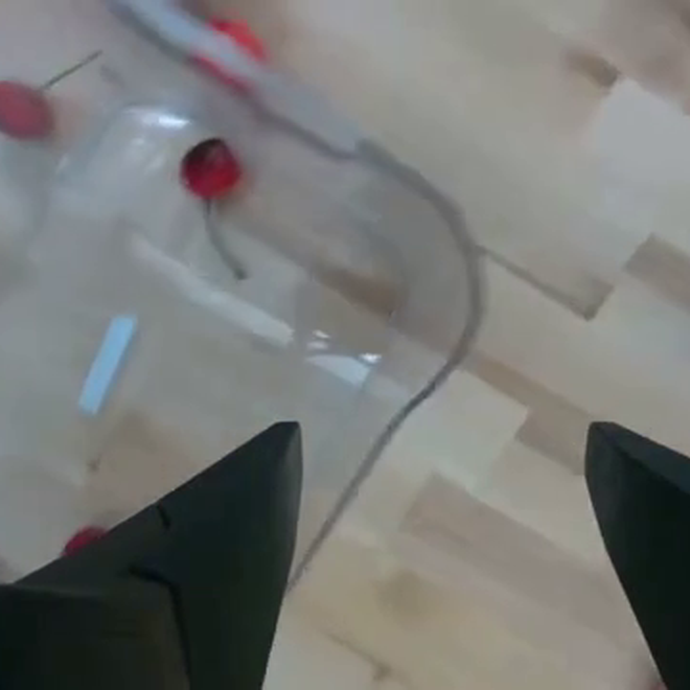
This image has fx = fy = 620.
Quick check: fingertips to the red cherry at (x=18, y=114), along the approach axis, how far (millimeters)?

155 mm

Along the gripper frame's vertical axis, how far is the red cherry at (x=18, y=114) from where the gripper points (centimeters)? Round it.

Up by 6 cm

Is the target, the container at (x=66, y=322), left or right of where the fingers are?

Left

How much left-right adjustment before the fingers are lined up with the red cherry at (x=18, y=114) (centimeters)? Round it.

Left by 16 cm

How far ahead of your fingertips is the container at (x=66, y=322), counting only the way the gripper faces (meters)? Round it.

0.15 m

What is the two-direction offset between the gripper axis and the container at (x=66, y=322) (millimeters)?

Left by 149 mm, down by 26 mm

